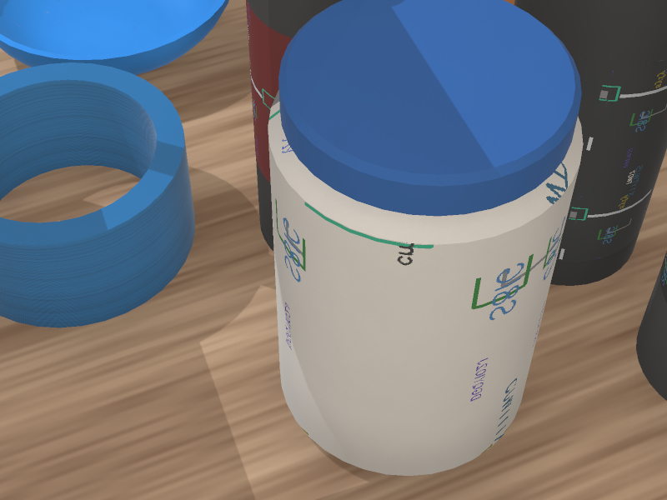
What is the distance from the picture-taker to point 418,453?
36.9 cm

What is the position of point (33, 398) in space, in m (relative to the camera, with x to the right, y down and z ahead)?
(-0.108, 0.054, 0.405)

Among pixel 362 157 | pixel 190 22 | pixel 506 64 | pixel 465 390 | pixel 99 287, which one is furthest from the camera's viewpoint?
pixel 190 22

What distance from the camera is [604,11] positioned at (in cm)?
34.2

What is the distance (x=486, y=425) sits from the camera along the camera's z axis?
0.37m

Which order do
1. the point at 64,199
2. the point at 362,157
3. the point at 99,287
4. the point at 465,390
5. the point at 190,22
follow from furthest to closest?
the point at 190,22 → the point at 64,199 → the point at 99,287 → the point at 465,390 → the point at 362,157

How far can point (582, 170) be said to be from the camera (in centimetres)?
39.3

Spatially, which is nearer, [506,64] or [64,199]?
[506,64]

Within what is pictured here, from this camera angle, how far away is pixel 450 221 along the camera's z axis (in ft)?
0.94

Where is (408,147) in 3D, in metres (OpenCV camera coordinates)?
(0.019, -0.026, 0.283)

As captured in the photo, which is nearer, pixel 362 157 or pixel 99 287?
pixel 362 157

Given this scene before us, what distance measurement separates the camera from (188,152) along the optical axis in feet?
1.60

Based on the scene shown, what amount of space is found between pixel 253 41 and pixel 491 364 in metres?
0.13

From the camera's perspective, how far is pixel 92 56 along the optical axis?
0.48m

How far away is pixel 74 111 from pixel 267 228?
0.306ft

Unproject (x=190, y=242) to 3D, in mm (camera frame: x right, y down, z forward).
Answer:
(-57, -3, 449)

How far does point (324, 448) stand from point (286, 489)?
0.02 meters

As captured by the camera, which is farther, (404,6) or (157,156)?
(157,156)

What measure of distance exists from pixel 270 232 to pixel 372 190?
0.17 meters

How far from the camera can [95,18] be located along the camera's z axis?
1.772 feet

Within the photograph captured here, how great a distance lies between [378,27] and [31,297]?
0.18m

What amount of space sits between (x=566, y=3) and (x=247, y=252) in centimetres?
16.7

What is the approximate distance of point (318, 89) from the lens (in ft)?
0.97
